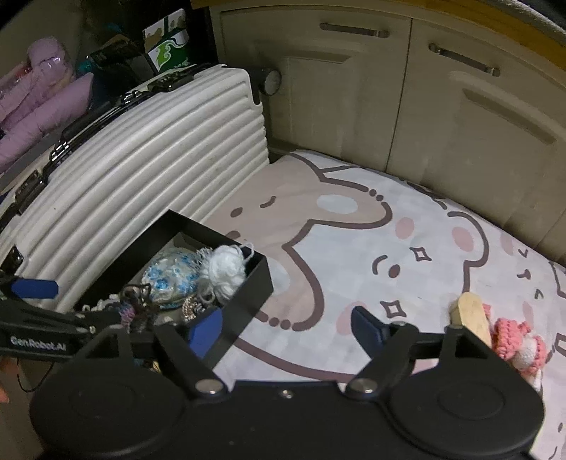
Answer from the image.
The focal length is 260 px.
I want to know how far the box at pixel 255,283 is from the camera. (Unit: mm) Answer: It's 275 mm away.
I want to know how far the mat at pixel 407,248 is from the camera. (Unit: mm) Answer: It's 355 mm away.
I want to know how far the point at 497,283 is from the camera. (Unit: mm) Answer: It's 308 mm away.
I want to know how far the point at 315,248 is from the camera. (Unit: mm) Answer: It's 361 mm away.
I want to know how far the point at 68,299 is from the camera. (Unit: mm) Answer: It's 239 mm away.
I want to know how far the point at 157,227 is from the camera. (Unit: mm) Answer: It's 336 mm away.
